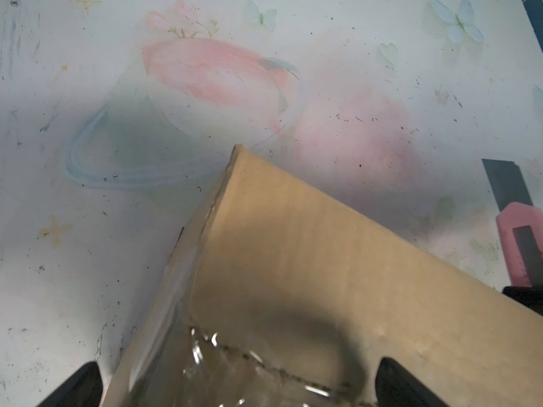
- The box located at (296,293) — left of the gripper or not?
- nope
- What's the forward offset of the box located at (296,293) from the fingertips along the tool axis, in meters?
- 0.015 m
